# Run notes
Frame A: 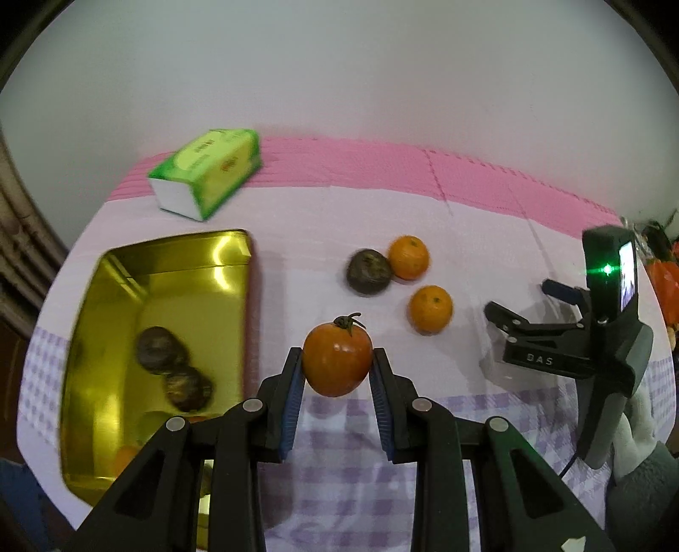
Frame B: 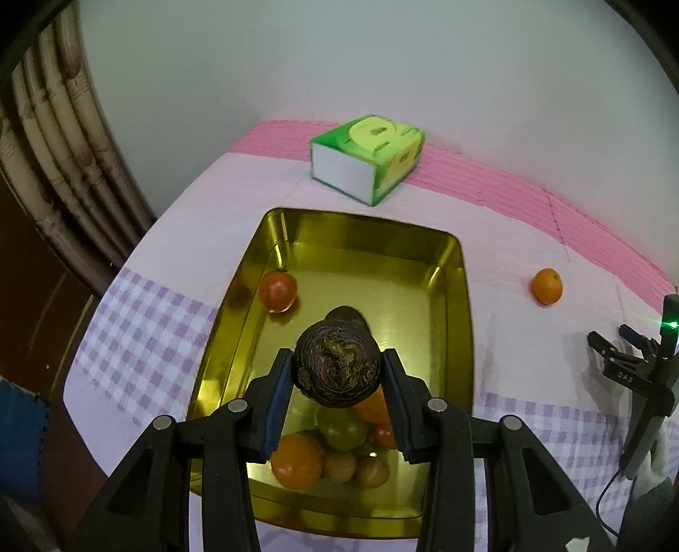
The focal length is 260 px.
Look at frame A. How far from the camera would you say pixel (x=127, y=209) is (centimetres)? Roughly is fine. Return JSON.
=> {"answer_cm": 29}
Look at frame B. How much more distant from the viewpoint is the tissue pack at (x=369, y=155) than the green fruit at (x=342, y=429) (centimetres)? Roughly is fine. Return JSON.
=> {"answer_cm": 10}
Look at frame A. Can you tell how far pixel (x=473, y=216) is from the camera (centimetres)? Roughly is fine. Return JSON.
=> {"answer_cm": 30}
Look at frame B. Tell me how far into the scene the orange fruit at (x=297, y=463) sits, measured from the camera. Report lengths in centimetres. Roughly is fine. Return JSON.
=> {"answer_cm": 13}
